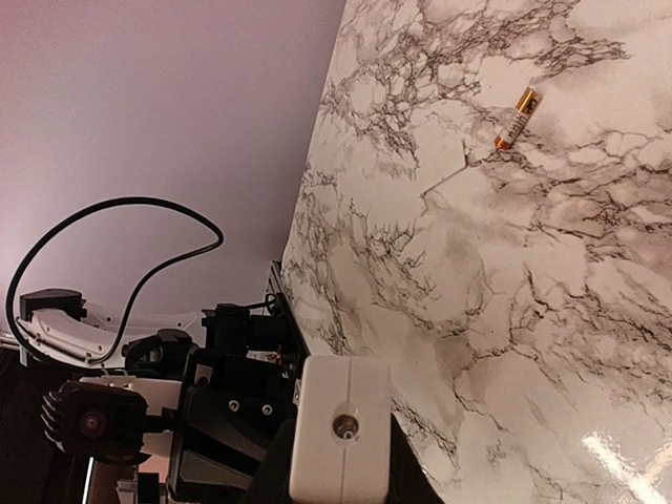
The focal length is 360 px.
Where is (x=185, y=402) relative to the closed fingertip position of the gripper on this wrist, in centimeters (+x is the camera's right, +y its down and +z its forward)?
(-8.3, 3.5, 8.7)

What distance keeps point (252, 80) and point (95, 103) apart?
12.36 inches

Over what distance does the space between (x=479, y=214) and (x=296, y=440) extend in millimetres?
206

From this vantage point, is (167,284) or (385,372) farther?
(167,284)

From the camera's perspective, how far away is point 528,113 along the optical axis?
18.7cm

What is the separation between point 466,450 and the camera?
7.98 inches

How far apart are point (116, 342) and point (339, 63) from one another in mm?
518

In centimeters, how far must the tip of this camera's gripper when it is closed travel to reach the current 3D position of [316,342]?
39.9

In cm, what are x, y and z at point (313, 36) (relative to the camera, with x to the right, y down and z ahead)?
(-2.9, -42.3, 63.5)

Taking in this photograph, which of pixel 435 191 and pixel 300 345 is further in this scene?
pixel 300 345

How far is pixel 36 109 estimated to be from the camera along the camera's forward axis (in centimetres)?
51.4

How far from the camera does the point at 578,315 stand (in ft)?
0.492

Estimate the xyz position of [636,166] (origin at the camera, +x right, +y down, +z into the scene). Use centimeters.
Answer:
(14.5, -3.9, 12.3)

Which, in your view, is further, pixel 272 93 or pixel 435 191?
pixel 272 93

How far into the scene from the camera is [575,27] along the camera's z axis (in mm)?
151

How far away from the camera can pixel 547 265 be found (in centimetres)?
17.2

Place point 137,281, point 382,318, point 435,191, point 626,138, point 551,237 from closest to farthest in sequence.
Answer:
point 626,138
point 551,237
point 435,191
point 382,318
point 137,281

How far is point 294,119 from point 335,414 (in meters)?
0.683

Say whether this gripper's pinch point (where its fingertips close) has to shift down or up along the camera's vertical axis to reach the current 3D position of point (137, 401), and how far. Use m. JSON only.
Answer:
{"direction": "down", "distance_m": 0.027}

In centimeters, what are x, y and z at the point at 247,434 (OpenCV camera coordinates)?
(-3.8, 8.7, 15.3)

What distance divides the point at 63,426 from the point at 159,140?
24.05 inches

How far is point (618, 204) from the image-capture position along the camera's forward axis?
0.133m

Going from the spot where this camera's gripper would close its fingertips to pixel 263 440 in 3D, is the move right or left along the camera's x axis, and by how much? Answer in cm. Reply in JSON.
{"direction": "left", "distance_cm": 3.2}

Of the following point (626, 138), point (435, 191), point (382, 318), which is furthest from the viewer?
point (382, 318)

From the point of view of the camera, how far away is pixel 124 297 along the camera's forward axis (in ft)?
2.353

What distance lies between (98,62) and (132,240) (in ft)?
1.213

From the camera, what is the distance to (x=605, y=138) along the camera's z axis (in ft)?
0.461
